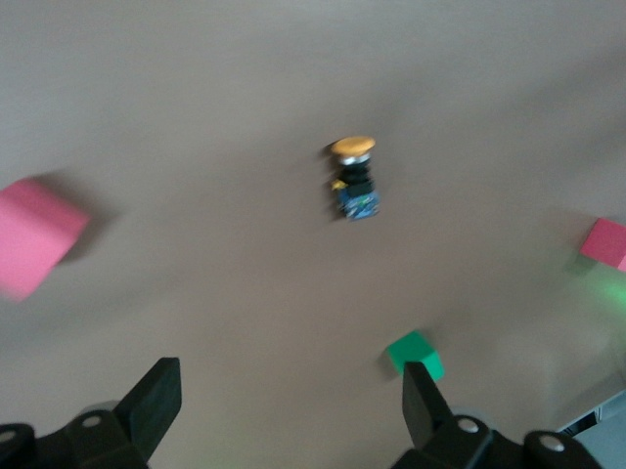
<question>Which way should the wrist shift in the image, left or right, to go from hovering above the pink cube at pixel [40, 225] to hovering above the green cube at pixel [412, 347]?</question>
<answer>Right.</answer>
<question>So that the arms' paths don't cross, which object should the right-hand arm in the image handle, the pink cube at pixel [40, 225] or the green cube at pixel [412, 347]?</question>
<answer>The green cube.</answer>
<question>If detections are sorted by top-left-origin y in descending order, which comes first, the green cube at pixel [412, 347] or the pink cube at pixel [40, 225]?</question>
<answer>The green cube.</answer>
